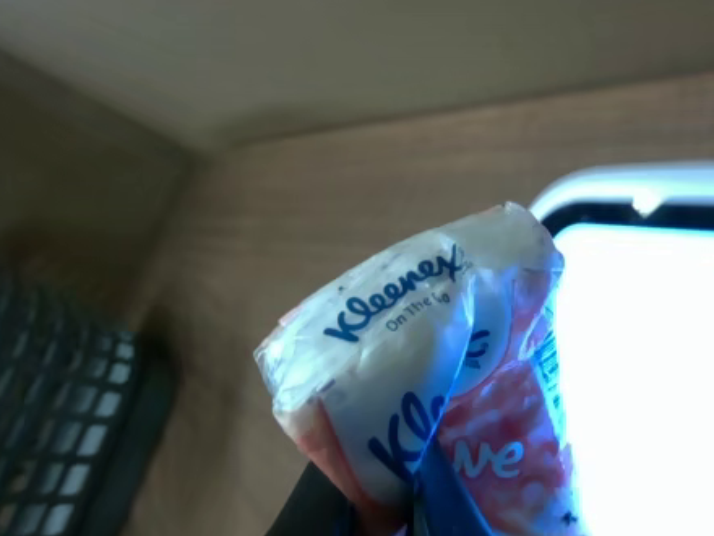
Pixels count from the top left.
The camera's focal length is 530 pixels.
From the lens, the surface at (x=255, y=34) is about 362 millimeters away.
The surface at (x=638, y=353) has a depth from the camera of 183 millimeters.
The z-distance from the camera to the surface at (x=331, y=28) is 312 millimeters.
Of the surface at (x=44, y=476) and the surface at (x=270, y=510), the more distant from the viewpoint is the surface at (x=44, y=476).
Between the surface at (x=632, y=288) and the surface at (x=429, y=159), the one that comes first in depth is the surface at (x=632, y=288).
